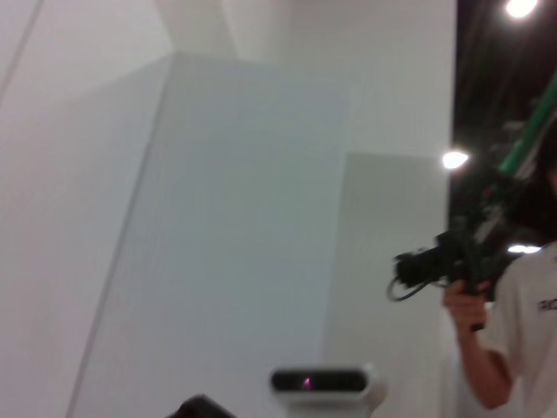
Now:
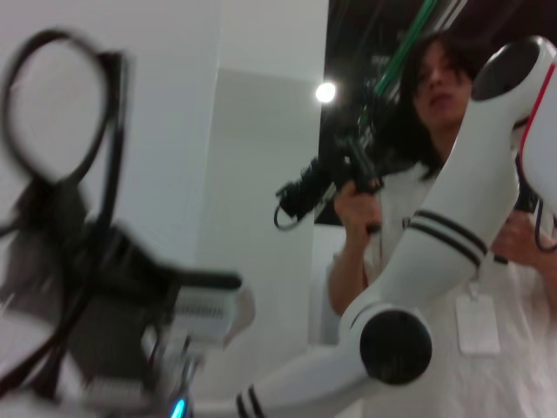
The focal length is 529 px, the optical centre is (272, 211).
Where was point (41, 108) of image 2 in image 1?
[192, 203]
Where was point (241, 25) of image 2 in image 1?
[365, 107]
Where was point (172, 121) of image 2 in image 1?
[300, 212]
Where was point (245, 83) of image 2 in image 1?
[369, 161]
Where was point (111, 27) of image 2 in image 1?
[250, 132]
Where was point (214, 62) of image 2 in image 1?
[338, 157]
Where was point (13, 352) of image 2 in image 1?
out of view
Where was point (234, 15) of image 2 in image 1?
[358, 98]
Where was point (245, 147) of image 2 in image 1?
[369, 223]
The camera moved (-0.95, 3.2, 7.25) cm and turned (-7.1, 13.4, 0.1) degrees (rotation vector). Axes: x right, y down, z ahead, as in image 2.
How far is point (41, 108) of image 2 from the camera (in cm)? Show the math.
Same point in image 1: (192, 203)
Lens distortion: small
Corrected for the turn = (192, 203) rotated by (7.1, -13.4, -0.1) degrees = (57, 134)
Disparity in y = 134 - 108 = 26 px
Pixels from centre = 134 - 211 = -77 px
Depth = (focal length * move down - pixels from centre * move ahead) / disparity = (529 * 3.2 - (-77) * 7.25) / 26 = (1692.8 - (-558.25)) / 26 = 2251.05 / 26 = 86.6 cm
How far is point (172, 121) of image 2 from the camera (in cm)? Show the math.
Same point in image 1: (300, 212)
Lens distortion: small
Corrected for the turn = (300, 212) rotated by (7.1, -13.4, -0.1) degrees = (175, 145)
Disparity in y = 145 - 121 = 24 px
Pixels from centre = 145 - 211 = -66 px
Depth = (focal length * move down - pixels from centre * move ahead) / disparity = (529 * 3.2 - (-66) * 7.25) / 24 = (1692.8 - (-478.5)) / 24 = 2171.3 / 24 = 90.5 cm
